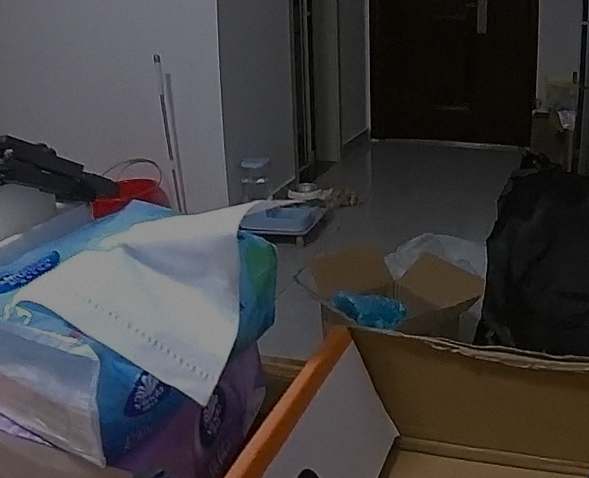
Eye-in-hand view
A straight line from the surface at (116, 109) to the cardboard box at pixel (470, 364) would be two hundred seventy centimetres long.
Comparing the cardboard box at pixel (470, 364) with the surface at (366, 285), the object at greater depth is the surface at (366, 285).
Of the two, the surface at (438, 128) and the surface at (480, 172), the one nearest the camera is the surface at (480, 172).
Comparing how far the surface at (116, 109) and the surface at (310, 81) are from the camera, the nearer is the surface at (116, 109).
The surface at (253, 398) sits thirty-five centimetres from the camera.
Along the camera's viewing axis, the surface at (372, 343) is thirty-one centimetres out.
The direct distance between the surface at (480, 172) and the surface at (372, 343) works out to three hundred sixty-one centimetres.
